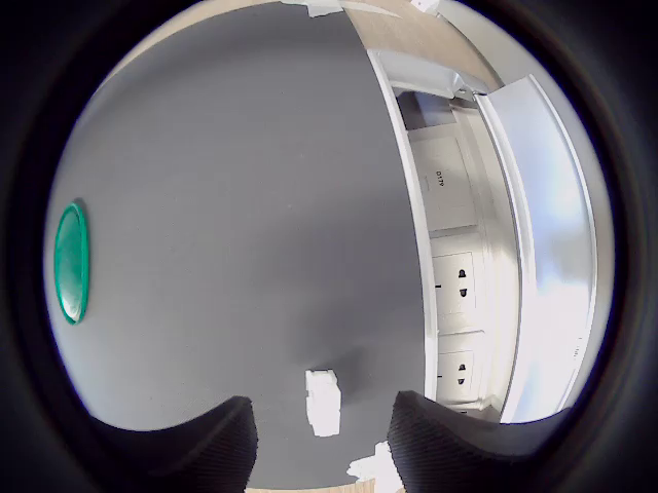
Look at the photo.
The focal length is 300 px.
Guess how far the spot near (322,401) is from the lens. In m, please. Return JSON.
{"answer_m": 0.102}
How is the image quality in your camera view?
The view is fairly clear, but it has strong fisheye curvature, dark edges and some overexposed white areas.
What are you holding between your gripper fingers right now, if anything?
Nothing that I can see.
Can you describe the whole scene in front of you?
I see a dark grey surface with a green oval item on the left and a small white object near the bottom. On the right is an open white compartment with power sockets inside and a raised flap. Two dark gripper fingers reach in from the bottom of the view.
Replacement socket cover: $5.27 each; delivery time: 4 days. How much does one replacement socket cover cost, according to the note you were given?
One replacement socket cover costs $5.27.
